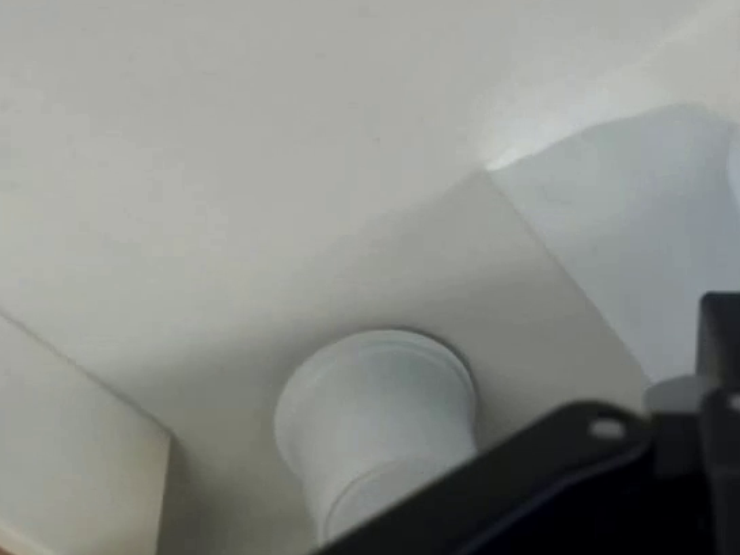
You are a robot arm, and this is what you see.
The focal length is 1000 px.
[request] distance camera the small white cup
Not visible? Then just say "not visible".
[reply] 9.0 in
